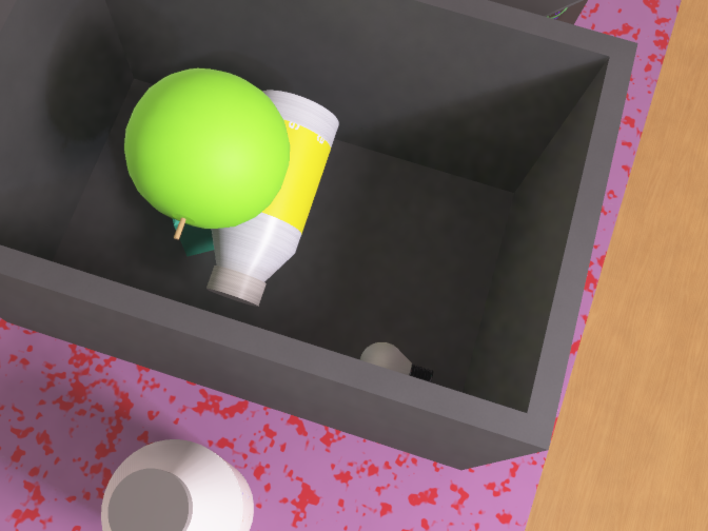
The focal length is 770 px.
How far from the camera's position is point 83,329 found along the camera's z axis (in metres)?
0.403

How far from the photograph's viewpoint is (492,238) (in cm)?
52.2

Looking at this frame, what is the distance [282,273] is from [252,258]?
0.322ft

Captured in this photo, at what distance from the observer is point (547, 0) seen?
440 mm

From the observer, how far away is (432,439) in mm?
391

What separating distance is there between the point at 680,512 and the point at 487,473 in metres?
1.087

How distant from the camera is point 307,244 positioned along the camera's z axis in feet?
1.675

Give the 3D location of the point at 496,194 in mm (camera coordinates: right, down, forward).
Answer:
(97, -48, 532)

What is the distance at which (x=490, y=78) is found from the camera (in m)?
0.418

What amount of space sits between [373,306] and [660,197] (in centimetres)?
124.5

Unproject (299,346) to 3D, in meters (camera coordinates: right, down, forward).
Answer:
(-0.023, 0.034, 0.321)

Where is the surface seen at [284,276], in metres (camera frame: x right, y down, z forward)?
(-0.045, 0.007, 0.503)

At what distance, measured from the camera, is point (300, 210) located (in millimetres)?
416

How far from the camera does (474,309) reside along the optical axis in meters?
0.506

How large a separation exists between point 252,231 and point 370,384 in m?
0.121

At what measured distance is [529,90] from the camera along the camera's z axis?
41.8cm

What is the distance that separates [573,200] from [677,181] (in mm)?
1364

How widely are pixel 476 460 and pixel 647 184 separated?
1312 millimetres
